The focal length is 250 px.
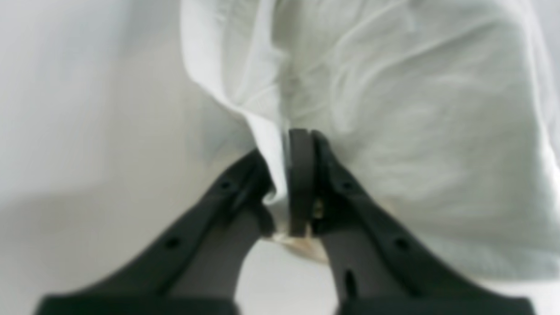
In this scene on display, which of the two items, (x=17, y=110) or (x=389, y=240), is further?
(x=17, y=110)

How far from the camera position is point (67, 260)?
0.09 metres

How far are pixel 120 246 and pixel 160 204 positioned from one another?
0.02 meters

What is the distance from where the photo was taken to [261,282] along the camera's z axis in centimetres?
11.1

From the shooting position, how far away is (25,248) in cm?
9.2

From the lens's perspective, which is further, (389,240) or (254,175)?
(254,175)

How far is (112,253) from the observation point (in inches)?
3.84

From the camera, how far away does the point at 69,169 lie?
3.75 inches

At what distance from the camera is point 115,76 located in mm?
99

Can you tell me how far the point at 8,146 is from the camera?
0.299ft

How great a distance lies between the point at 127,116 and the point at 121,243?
49 millimetres

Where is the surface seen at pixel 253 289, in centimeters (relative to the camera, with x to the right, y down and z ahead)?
(-1.2, 5.8, 11.0)

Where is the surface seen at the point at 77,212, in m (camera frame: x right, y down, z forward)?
(-0.076, 0.021, 0.095)

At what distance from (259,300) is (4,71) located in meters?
0.13

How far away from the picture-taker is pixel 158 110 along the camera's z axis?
0.339 ft

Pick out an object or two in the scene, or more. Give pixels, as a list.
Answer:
- t-shirt (406,107)

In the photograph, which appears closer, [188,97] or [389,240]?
[389,240]

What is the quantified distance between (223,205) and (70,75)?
79mm
